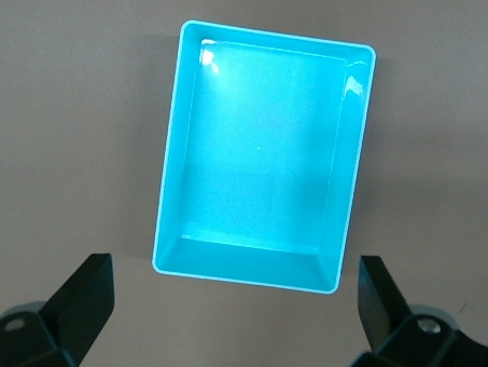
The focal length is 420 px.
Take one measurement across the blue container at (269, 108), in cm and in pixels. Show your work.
Real size ≈ 24.6 cm
Opposite edges: (167, 145), (356, 171)
Size in pixels = √((356 - 167)² + (171 - 145)²) = 191 px
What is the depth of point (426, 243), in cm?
64.5
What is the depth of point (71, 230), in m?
0.63
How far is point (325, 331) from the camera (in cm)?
65.2
